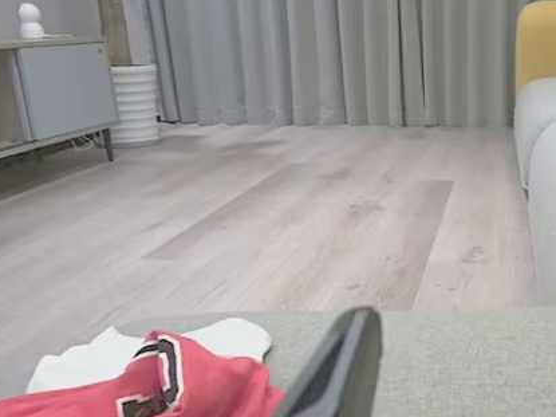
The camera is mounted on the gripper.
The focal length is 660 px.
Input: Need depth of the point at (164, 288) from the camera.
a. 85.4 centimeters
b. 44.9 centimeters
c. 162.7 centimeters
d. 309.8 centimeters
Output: c
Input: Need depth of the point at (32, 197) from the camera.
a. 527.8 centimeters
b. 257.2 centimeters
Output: b
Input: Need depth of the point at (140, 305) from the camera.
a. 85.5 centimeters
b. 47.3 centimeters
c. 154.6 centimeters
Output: c
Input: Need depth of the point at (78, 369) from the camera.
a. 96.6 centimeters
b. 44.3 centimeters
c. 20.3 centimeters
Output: b
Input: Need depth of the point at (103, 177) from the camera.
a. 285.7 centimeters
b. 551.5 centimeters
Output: a
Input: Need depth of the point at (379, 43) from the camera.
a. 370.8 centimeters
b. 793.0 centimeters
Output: a
